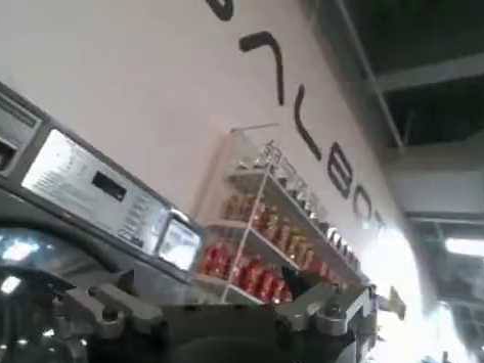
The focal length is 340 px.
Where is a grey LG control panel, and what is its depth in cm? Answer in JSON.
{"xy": [84, 184], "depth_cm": 59.6}
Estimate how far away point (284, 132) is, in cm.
287.3
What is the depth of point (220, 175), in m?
2.12
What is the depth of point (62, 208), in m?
0.57
